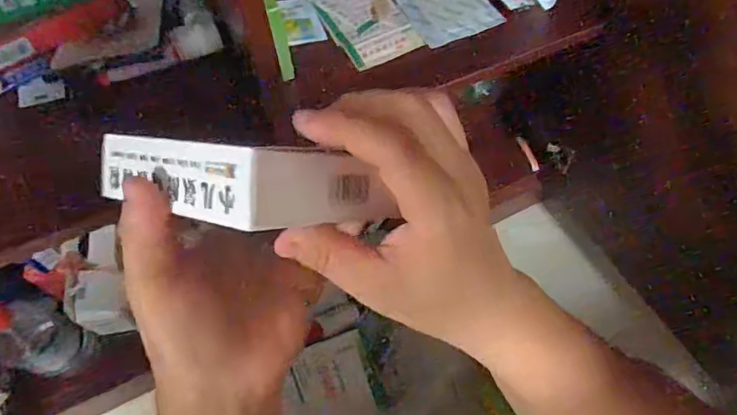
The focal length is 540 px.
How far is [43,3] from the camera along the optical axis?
533mm

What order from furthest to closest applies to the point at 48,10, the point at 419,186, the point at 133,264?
the point at 48,10, the point at 133,264, the point at 419,186

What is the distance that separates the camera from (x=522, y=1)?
1.965ft

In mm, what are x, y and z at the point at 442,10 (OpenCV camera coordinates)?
(84, -223, 594)

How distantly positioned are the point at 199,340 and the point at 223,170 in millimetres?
86

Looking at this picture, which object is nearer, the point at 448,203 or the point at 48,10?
the point at 448,203

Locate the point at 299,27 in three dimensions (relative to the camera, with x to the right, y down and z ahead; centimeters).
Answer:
(-7.2, -19.5, 58.4)

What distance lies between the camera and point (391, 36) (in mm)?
579

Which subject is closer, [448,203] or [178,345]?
[448,203]

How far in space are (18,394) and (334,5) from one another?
573mm

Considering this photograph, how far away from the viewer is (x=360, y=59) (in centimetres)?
56.7

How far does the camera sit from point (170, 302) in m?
0.25

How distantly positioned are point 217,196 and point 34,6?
438 millimetres

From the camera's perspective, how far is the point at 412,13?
0.59 metres

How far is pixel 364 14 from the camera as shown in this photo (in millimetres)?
593

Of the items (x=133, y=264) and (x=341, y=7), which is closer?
(x=133, y=264)

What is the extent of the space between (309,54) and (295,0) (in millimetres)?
82

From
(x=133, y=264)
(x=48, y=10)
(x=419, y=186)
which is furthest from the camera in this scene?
(x=48, y=10)

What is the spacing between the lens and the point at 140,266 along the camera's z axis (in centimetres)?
25.1

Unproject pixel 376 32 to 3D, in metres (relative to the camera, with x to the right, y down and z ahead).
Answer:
(0.010, -0.192, 0.582)

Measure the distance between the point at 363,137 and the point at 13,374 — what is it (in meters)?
0.65

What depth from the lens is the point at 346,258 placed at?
0.23m

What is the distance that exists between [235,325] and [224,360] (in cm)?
1.6
